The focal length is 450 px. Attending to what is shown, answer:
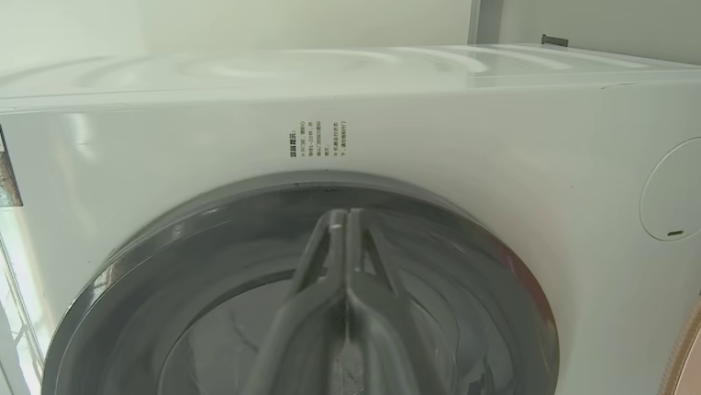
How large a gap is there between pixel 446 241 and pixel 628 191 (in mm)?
184

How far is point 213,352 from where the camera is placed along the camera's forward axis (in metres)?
0.451

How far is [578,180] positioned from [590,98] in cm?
7.3

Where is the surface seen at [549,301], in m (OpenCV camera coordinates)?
(0.196, 0.103, 0.440)

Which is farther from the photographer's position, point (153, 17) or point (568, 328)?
point (153, 17)

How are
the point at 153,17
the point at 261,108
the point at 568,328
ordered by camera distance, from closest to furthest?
1. the point at 261,108
2. the point at 568,328
3. the point at 153,17

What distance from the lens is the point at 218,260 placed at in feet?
1.196

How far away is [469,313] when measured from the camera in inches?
16.28

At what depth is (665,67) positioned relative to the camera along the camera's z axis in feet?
1.373

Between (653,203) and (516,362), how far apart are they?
200 millimetres

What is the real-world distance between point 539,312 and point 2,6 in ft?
3.055

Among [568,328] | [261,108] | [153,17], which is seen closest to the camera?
[261,108]

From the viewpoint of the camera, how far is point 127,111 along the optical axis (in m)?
0.329

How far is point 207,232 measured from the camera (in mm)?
345

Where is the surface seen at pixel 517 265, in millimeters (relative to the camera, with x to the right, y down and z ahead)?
(141, 57, 376)

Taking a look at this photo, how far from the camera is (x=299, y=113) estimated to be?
1.116 ft

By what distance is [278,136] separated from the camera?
0.346 m

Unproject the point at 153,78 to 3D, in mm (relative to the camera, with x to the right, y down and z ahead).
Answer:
(-184, -111, 419)

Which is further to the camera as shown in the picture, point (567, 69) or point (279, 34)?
point (279, 34)

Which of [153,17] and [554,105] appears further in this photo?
[153,17]

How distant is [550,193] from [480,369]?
195 mm

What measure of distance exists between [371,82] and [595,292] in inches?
12.14

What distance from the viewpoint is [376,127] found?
0.349m
